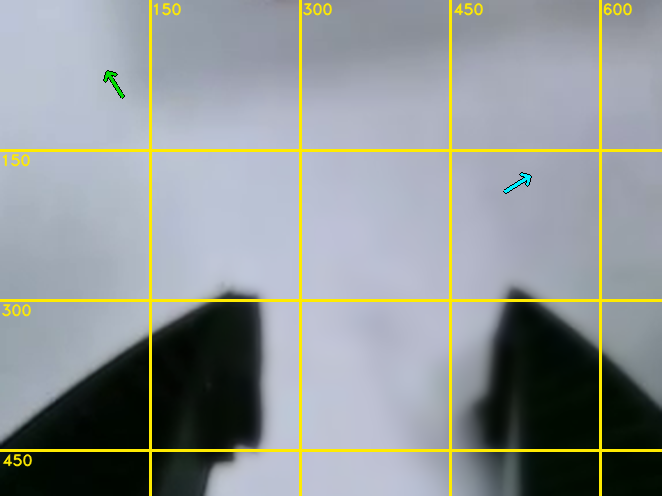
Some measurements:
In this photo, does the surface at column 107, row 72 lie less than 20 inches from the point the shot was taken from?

Yes

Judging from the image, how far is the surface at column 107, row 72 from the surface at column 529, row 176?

About 3.9 inches

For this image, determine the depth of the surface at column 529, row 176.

About 9.0 inches

